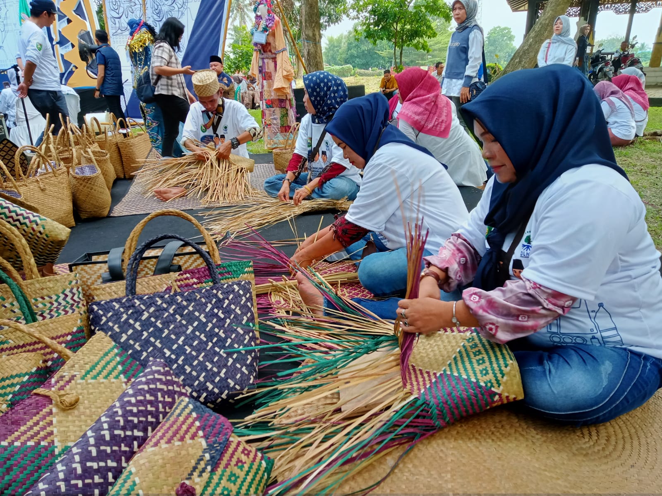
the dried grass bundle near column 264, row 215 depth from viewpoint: 9.9 ft
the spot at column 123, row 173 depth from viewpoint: 13.5 ft
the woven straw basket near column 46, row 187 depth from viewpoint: 9.0 ft
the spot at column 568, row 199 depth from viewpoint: 4.7 ft
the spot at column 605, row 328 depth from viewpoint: 5.0 ft
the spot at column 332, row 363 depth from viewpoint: 5.4 ft
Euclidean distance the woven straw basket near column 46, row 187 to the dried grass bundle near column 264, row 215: 3.4 ft
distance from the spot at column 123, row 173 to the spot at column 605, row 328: 11.5 ft
